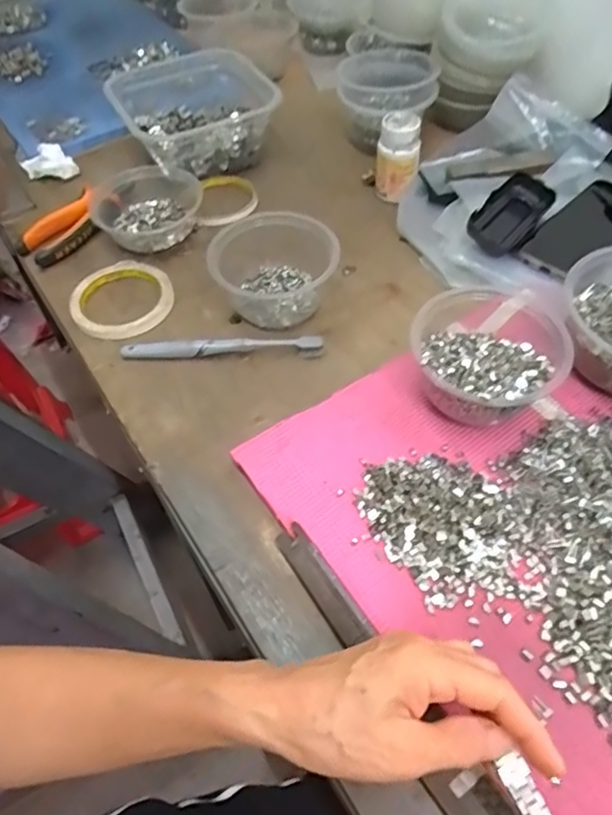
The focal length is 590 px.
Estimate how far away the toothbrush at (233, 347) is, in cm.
53.2
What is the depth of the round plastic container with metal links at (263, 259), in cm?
55.3
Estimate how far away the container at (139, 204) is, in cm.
62.7
